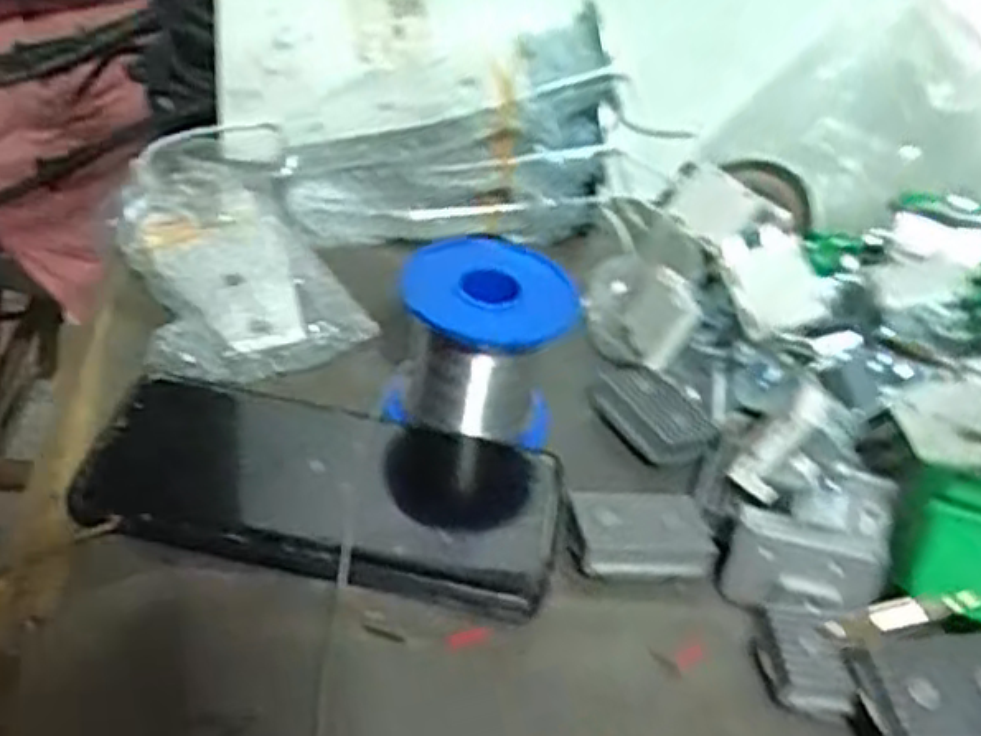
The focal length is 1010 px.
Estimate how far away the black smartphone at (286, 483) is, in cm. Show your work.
Edges: (90, 449), (556, 552)
Real size across the line of sight ≈ 17.0 cm
Size in pixels = √((556 - 90)² + (552 - 449)²) = 477 px
Depth = focal length × real size / size in pixels = 1010 × 17.0 / 477 = 36.0 cm
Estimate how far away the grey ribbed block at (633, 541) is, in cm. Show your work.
Edges: (573, 548), (718, 552)
Real size across the line of sight ≈ 5.1 cm
Size in pixels = √((718 - 573)² + (552 - 548)²) = 145 px
Depth = focal length × real size / size in pixels = 1010 × 5.1 / 145 = 35.5 cm
